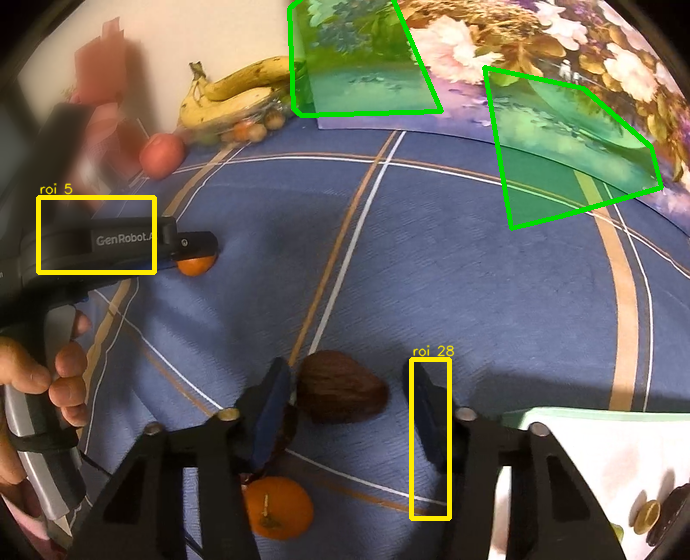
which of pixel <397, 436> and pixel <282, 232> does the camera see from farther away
Pixel <282, 232>, it's more distant.
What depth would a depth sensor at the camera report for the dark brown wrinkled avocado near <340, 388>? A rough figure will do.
It's 10 centimeters away.
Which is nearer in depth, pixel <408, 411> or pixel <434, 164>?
Pixel <408, 411> is nearer the lens.
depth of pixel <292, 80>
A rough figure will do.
I'd estimate 24 centimeters.
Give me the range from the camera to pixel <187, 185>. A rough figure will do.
Close to 27 centimeters.
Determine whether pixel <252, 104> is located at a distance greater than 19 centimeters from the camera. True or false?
true
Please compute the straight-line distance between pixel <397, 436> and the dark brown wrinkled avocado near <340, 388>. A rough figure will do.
Around 4 centimeters.
